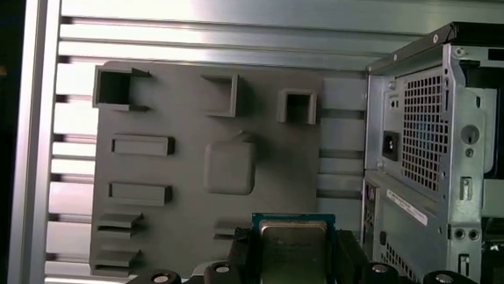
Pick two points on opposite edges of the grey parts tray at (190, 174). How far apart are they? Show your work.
Actual span: about 21.7 cm
Edge pixels: (96, 168), (316, 173)
Span in pixels = sqrt((316 - 96)^2 + (173 - 168)^2) = 220 px
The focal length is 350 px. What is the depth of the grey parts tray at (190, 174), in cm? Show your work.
Depth = focal length * actual span / span in pixels = 350 * 21.7 / 220 = 34.5 cm
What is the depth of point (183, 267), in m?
0.338
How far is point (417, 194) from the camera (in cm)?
23.6
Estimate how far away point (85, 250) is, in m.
0.346
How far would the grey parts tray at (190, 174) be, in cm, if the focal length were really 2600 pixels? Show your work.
Depth = focal length * actual span / span in pixels = 2600 * 21.7 / 220 = 256.5 cm
